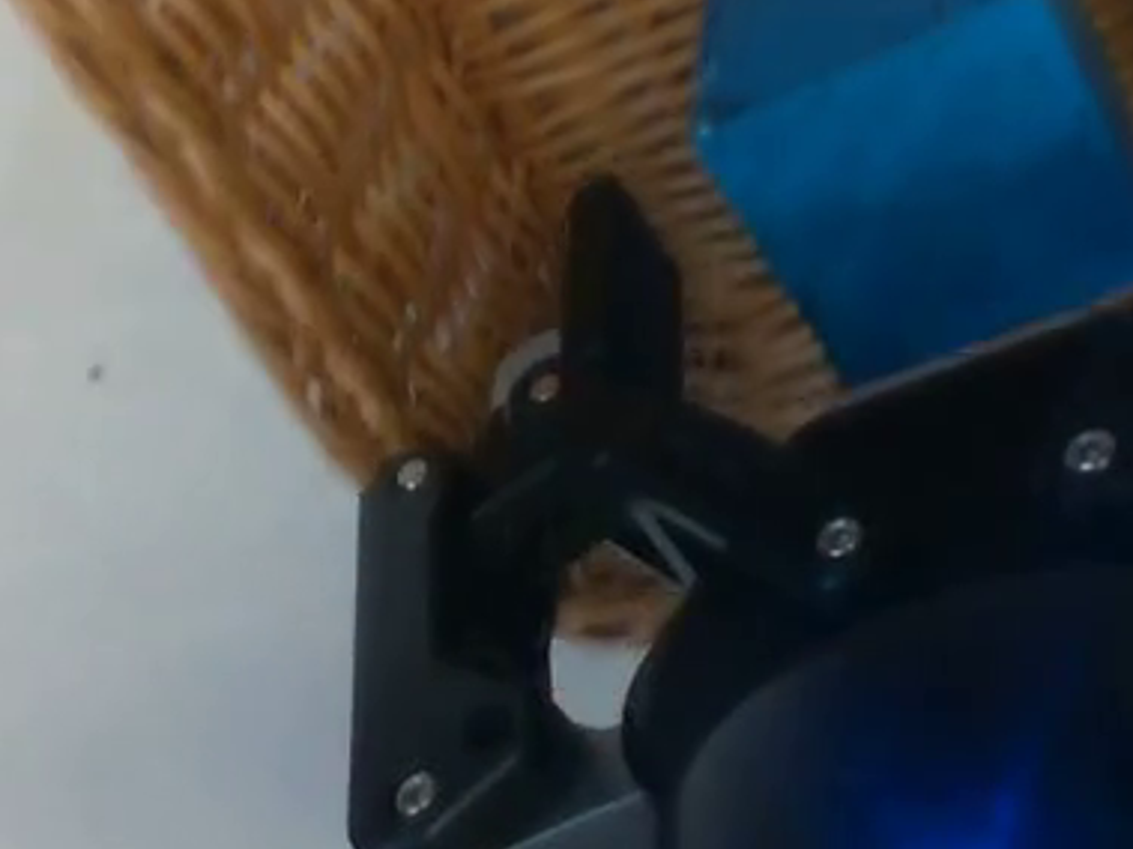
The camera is two hundred seventy millimetres above the table.
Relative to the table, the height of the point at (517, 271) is twenty-two millimetres.
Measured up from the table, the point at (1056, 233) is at sixty-eight millimetres.
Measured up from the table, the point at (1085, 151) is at sixty-eight millimetres.
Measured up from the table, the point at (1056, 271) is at sixty-nine millimetres.
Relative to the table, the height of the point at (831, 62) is sixty-two millimetres.
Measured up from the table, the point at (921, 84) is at sixty-seven millimetres.
